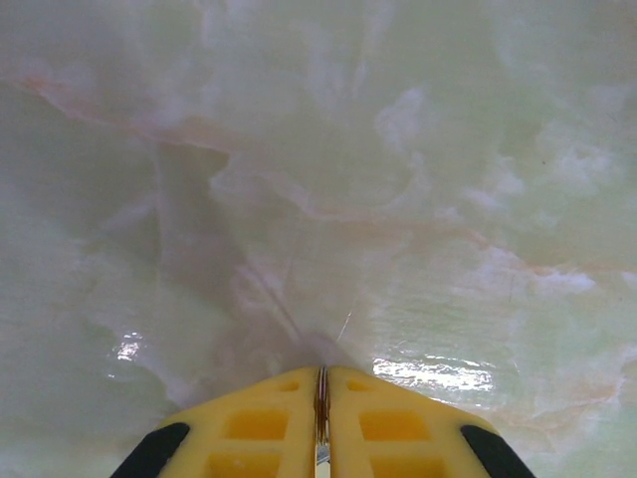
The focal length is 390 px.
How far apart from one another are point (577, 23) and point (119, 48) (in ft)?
0.350

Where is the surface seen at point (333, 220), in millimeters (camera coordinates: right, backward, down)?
(4, -95, -4)

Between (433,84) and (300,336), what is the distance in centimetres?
6.9

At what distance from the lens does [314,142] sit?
0.298 feet

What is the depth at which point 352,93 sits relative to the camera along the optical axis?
0.090 meters

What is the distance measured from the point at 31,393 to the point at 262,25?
101 millimetres

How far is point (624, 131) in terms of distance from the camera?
0.101 m

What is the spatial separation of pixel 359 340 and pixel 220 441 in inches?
1.90

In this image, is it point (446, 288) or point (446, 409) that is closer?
point (446, 409)

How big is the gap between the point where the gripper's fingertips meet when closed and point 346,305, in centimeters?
1.5

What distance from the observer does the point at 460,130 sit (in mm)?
95

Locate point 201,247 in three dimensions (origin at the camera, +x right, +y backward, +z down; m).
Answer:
(-0.027, -0.091, 0.002)

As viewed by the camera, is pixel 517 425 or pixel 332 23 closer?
pixel 332 23

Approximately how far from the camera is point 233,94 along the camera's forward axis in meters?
0.087

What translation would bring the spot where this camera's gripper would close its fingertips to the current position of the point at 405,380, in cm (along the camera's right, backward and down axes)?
(2.2, -0.9, 0.8)

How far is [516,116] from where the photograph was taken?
0.316 ft

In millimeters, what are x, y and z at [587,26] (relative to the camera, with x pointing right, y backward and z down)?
(66, -95, -52)

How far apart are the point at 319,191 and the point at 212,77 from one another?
0.035 meters

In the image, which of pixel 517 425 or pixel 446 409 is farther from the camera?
pixel 517 425

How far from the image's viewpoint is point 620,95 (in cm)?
9.9

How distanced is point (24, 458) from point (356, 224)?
0.099 meters

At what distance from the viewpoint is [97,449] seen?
9.6 cm

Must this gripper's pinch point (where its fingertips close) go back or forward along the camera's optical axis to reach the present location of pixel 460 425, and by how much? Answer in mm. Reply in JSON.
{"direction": "back", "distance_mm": 31}

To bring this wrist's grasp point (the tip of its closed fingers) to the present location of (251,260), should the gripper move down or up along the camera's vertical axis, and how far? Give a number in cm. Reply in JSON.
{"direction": "up", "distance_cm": 2.5}

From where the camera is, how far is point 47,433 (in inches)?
3.70
